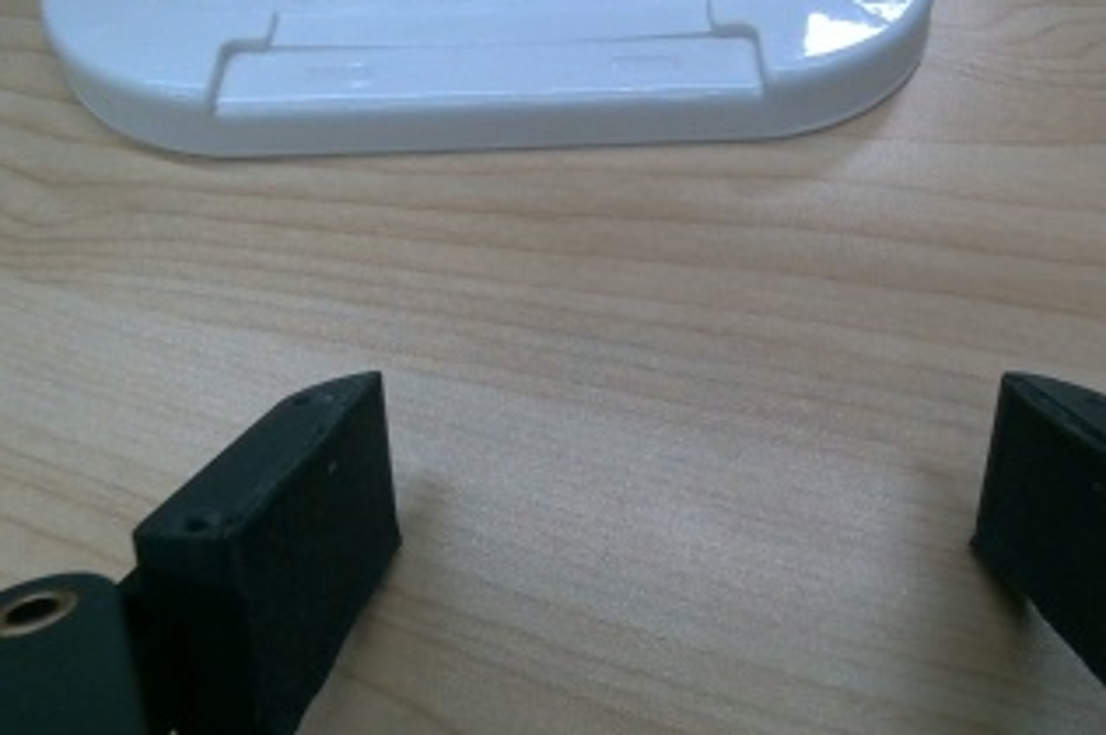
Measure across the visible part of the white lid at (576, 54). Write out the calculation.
Real size ~ 15.1 cm
Edges: (61, 54), (918, 54)
Size in the image = 918 - 61 = 857 px
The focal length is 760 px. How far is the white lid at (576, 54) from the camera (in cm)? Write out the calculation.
Depth = focal length * real size / size in the image = 760 * 15.1 / 857 = 13.4 cm
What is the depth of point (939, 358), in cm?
11.5
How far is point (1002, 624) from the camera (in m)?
0.096
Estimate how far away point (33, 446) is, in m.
0.108
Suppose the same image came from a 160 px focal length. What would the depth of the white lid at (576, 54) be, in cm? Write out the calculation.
Depth = focal length * real size / size in the image = 160 * 15.1 / 857 = 2.8 cm
